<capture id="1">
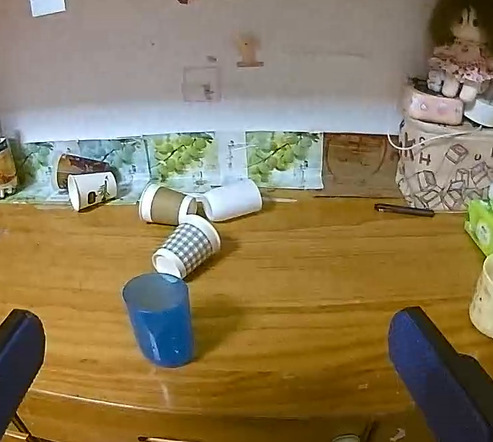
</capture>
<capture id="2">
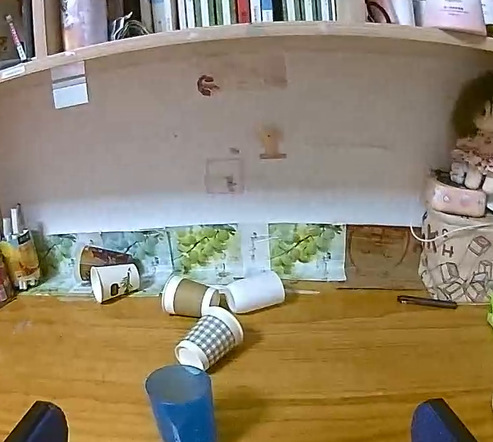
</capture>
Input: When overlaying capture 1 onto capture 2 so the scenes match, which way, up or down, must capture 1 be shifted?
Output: down
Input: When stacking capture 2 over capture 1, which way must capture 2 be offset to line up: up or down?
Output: up
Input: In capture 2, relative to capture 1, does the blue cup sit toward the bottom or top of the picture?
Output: bottom
